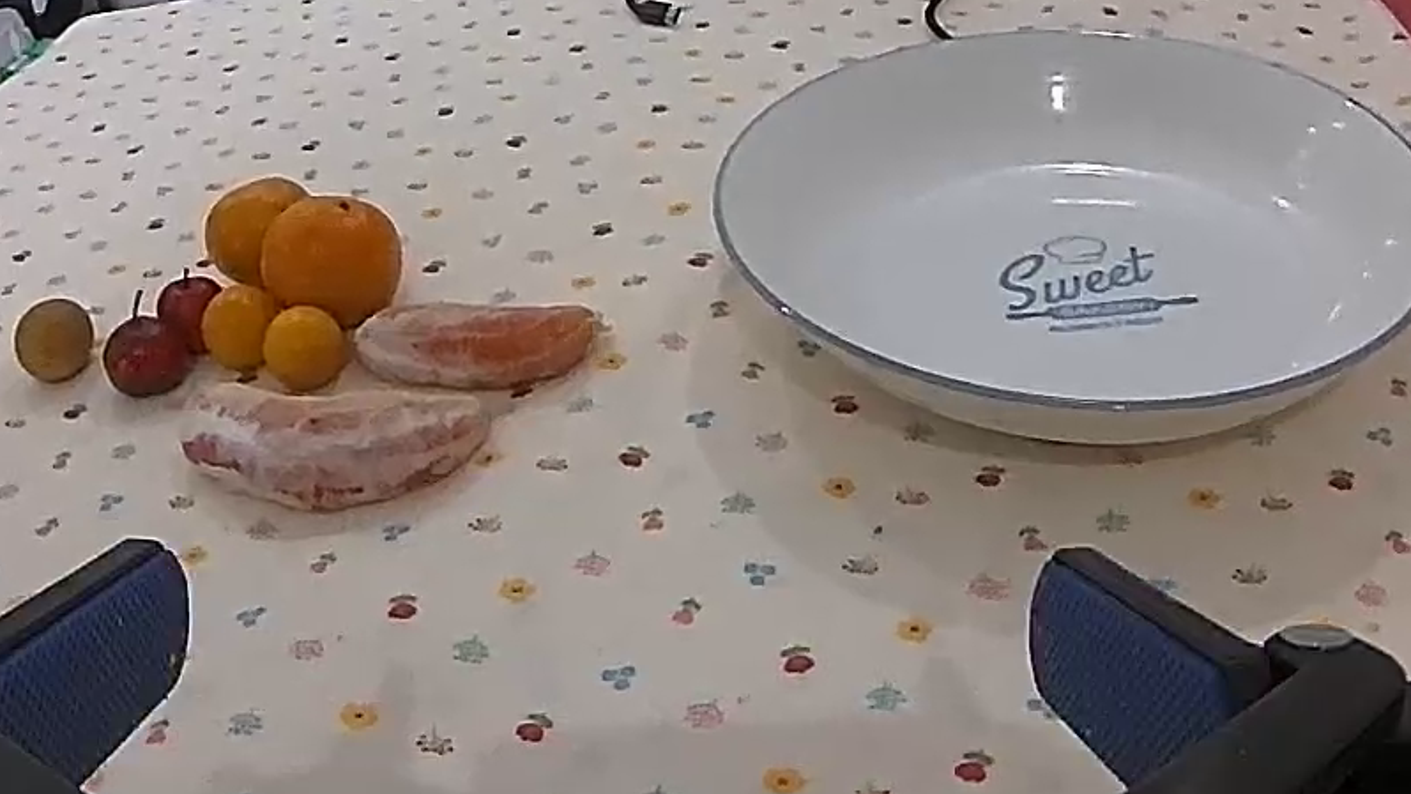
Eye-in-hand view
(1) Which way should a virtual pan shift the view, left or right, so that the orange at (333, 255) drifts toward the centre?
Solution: Left
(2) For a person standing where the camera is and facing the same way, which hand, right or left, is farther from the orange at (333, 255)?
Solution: Right
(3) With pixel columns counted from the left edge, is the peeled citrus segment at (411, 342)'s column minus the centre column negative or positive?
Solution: Negative
